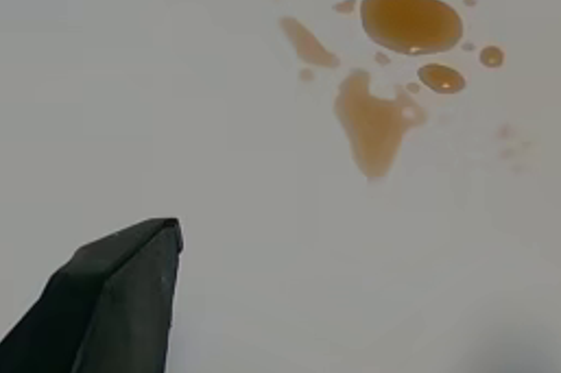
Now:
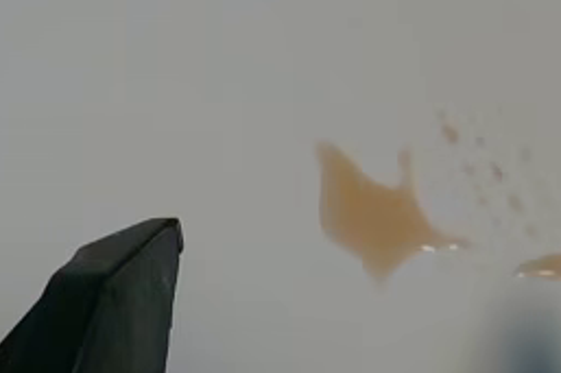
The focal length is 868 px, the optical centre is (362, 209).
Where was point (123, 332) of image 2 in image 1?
on the gripper
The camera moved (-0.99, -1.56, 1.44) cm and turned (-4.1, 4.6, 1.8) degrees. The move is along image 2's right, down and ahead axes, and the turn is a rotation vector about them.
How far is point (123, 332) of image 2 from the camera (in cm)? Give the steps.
Match in image 1: it moves with the camera, so can't triangulate
Depth ≈ 9.7 cm
